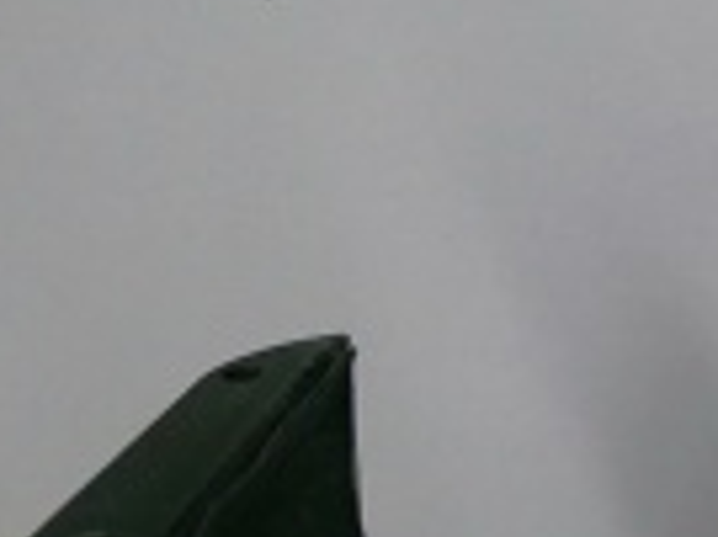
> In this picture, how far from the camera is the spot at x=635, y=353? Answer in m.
Around 0.153 meters.
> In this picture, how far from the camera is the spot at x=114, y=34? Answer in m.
Around 0.201 meters.
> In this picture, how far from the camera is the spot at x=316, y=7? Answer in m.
Around 0.188 meters.
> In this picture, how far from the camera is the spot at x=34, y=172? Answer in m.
Around 0.199 meters.
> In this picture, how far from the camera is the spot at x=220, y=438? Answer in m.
Around 0.081 meters.
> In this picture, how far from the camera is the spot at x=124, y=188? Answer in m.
Around 0.191 meters.
